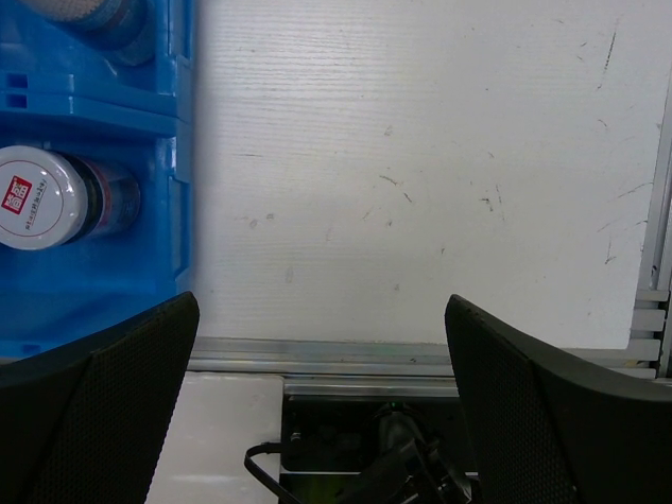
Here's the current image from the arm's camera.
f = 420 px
### Can you tell me whether the spot at pixel (95, 76) or the spot at pixel (54, 344) is closer to the camera?
spot at pixel (54, 344)

### What's the camera depth reading for the spot at pixel (181, 456) (millimetres)? Digits only.
366

### distance from camera to the spot at pixel (27, 241) (millimetres)? Digits only.
241

### What's the depth to the spot at pixel (552, 20) (millimetres)? Digits only.
330

### What's the range from the camera to the spot at pixel (236, 22) (millimetres)? Digits only.
321

